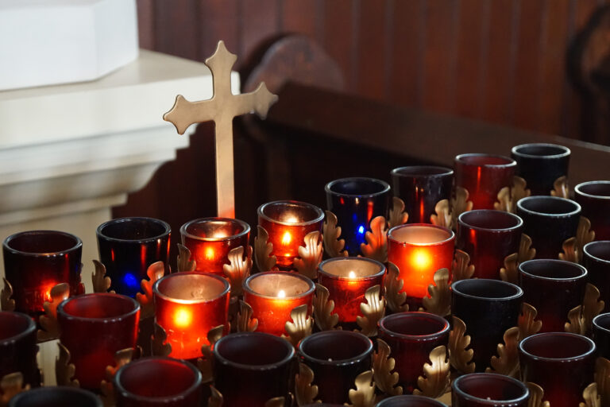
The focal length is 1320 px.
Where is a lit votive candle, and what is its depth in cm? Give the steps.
Pixel: (191, 309)
Opposite edges: (179, 358), (199, 272)
Apparent size = √((199 - 179)² + (358 - 272)²) = 88 px
Physical size ≈ 6.8 cm
Depth = focal length × physical size / apparent size = 1320 × 6.8 / 88 = 102.0 cm
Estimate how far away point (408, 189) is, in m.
1.267
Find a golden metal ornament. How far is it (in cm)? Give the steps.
Pixel: (221, 119)
Opposite edges: (221, 41), (221, 216)
Apparent size = 216 - 41 = 175 px
Physical size ≈ 16.4 cm
Depth = focal length × physical size / apparent size = 1320 × 16.4 / 175 = 123.7 cm
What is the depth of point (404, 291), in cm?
113.0
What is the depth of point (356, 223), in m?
1.214
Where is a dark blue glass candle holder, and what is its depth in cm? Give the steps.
Pixel: (132, 250)
Opposite edges: (110, 288), (152, 219)
Apparent size = √((152 - 110)² + (288 - 219)²) = 81 px
Physical size ≈ 6.8 cm
Depth = focal length × physical size / apparent size = 1320 × 6.8 / 81 = 110.8 cm
